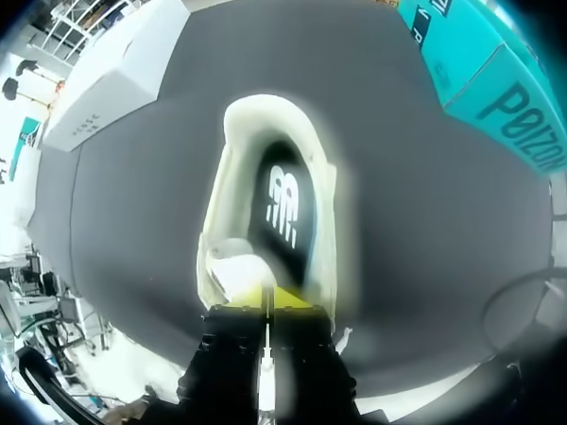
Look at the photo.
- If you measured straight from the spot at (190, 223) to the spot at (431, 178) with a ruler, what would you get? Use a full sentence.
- From the spot at (190, 223) to the spot at (431, 178) it is 279 millimeters.
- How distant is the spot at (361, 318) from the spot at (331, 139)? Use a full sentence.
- The Euclidean distance from the spot at (331, 139) to the spot at (361, 318) measures 191 millimeters.
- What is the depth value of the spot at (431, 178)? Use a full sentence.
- The depth of the spot at (431, 178) is 177 millimeters.
